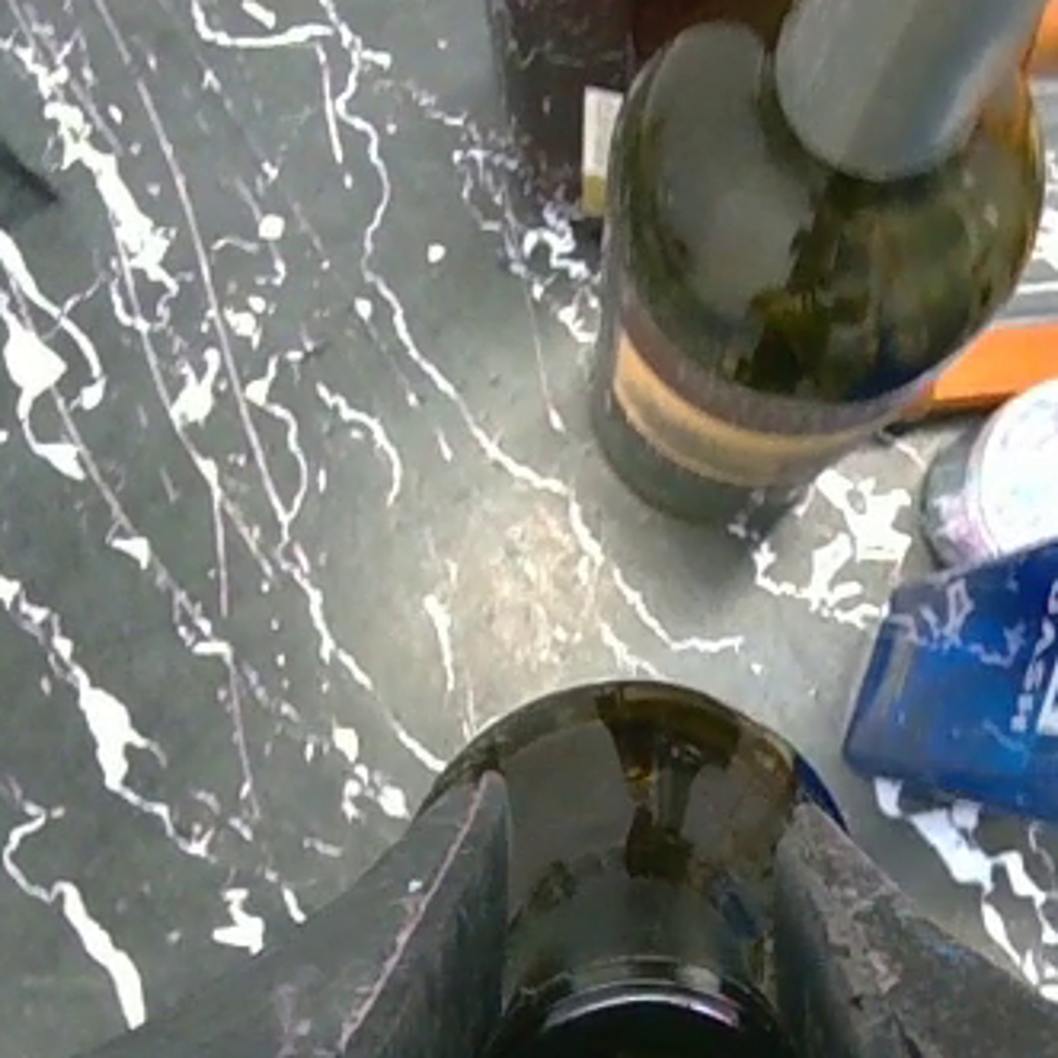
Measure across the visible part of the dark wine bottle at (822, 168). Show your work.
True size ~ 6.8 cm
Endpoints: (621, 112), (1033, 228)
Size in the image = sqrt((1033 - 621)**2 + (228 - 112)**2) = 428 px
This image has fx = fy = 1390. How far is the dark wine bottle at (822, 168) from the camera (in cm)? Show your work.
Depth = focal length * true size / size in the image = 1390 * 6.8 / 428 = 22.1 cm
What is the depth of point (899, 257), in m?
0.209
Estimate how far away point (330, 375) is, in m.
0.407
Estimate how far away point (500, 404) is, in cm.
41.0
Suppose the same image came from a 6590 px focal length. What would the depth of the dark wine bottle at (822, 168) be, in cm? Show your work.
Depth = focal length * true size / size in the image = 6590 * 6.8 / 428 = 104.7 cm
